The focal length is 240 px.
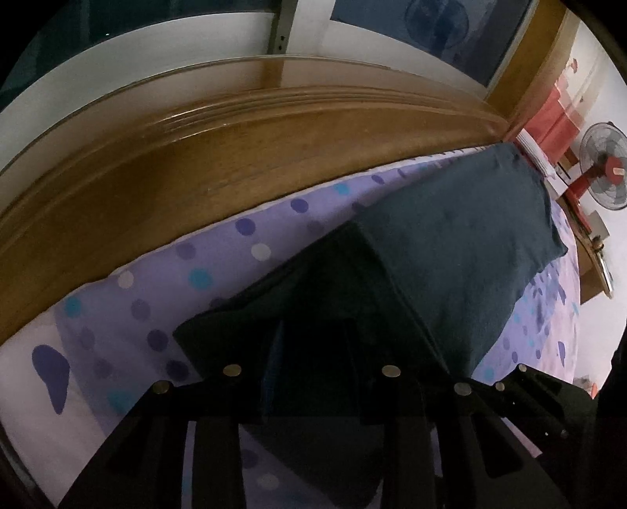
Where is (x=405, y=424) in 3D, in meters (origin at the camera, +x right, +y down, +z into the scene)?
(0.027, 0.047, 0.054)

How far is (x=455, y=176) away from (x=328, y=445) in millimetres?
302

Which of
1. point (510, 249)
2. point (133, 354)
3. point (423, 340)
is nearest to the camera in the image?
point (133, 354)

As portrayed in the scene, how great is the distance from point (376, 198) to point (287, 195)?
2.92 inches

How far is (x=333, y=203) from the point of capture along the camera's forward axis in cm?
17.6

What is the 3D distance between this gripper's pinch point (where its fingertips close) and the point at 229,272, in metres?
0.056

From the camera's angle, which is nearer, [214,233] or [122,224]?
[122,224]

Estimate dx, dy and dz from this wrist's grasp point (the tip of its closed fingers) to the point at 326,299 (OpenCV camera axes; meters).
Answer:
(0.008, -0.014, 0.005)

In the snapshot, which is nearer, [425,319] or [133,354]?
[133,354]

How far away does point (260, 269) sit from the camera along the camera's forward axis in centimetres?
14.0

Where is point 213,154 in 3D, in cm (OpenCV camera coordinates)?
(-5.1, -5.6, 10.8)

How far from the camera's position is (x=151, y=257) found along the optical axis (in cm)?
12.1

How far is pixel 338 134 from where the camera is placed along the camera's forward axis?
15.3 cm

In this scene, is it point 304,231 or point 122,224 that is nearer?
point 122,224

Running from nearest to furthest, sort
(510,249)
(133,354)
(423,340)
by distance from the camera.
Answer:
(133,354) → (423,340) → (510,249)

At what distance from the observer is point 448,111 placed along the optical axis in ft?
0.728

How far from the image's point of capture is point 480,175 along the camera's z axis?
0.278m

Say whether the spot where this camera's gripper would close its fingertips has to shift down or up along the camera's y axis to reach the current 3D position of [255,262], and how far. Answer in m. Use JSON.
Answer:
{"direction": "up", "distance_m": 0.035}

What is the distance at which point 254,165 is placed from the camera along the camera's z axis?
13.2 cm

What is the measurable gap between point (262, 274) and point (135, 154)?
0.317 feet

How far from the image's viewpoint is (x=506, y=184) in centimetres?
30.3

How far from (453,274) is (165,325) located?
0.667 feet

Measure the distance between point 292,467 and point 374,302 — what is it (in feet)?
0.353

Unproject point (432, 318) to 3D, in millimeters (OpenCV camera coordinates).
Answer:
(81, 39, 146)

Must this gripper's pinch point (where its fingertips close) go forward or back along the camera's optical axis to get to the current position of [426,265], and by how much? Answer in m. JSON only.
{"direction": "forward", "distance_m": 0.034}

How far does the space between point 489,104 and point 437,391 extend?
82.0 centimetres

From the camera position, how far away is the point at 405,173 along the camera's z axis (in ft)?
0.726
